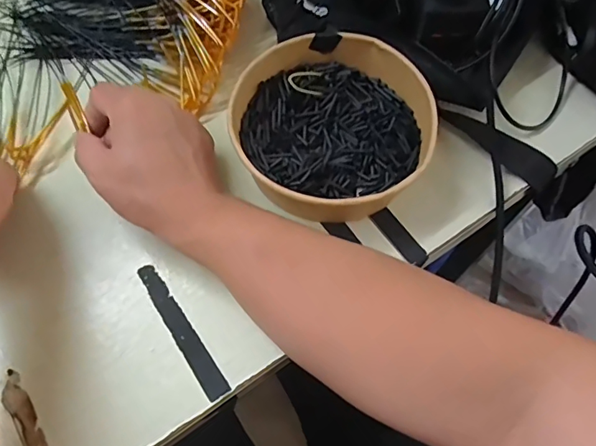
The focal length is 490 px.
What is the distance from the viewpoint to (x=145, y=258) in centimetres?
34.7

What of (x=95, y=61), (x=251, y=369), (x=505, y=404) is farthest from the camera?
(x=95, y=61)

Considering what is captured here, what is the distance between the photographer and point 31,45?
41.5 cm

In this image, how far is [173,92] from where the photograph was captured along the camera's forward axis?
1.328 feet

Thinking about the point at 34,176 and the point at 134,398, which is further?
the point at 34,176

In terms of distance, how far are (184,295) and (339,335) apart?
0.383 feet

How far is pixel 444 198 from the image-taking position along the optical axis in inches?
14.58

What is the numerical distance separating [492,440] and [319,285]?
4.64 inches

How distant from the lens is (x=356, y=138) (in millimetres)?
366

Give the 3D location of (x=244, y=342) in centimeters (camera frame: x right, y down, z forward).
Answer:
(-3.5, 7.8, 32.4)

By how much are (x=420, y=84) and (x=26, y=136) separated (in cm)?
29.8

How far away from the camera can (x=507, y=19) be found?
0.37 m

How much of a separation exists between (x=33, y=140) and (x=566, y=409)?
0.39 metres

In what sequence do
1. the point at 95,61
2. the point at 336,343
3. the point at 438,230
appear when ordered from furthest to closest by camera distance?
the point at 95,61 → the point at 438,230 → the point at 336,343

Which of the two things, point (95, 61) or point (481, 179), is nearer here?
point (481, 179)

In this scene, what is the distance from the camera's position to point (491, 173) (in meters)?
0.37

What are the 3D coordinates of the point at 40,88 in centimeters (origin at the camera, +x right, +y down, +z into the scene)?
(-20.7, -10.8, 39.6)

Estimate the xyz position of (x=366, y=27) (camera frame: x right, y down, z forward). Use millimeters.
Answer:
(53, -151, 382)

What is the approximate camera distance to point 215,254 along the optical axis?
29.8 cm

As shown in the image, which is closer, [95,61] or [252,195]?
[252,195]

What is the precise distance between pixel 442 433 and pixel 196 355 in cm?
15.5

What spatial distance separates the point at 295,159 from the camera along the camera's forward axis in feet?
1.17
